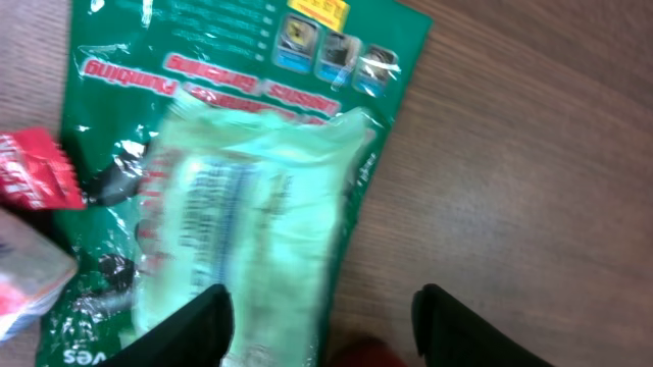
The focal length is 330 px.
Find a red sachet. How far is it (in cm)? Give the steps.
Position in the image: (39, 187)
Endpoints: (40, 127), (42, 208)
Span in pixels = √((42 - 40)² + (208 - 127)²) = 81 px
True span ≈ 3.0 cm
Distance = focal length × true span / span in pixels = 330 × 3.0 / 81 = 12.2 cm
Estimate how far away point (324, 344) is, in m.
0.189
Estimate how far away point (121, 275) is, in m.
0.142
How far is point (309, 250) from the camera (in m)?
0.145
